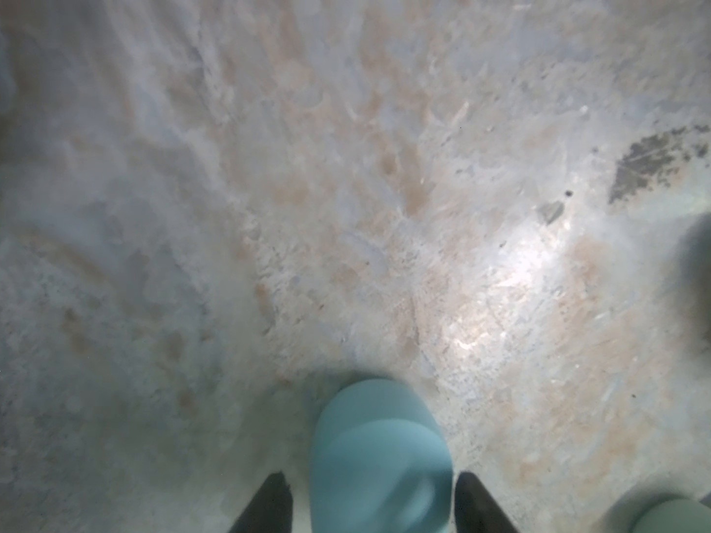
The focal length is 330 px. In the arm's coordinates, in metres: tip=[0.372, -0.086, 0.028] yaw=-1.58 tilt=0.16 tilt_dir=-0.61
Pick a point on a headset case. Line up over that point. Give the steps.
Headset case: at (380, 481)
Where the gripper would land: (370, 484)
Gap right in the image ≈ 0.002 m
Gap up in the image ≈ 0.011 m
Image right, in the arm's axes = (cos(yaw), sin(yaw)) = (cos(-1.58), sin(-1.58)) = (-0.009, -1.000)
Image up, in the arm's axes = (-sin(yaw), cos(yaw)) = (1.000, -0.009)
Move = gap right × image right + gap up × image up = 0.002 × (-0.009, -1.000) + 0.011 × (1.000, -0.009) = (0.011, -0.002) m
New position = tip + move = (0.372, -0.086) + (0.011, -0.002) = (0.383, -0.088) m
Distance to move = √(0.011² + (-0.002)²) = 0.011 m
Already lined up (within 0.02 m)? 0.011 < 0.02, so yes
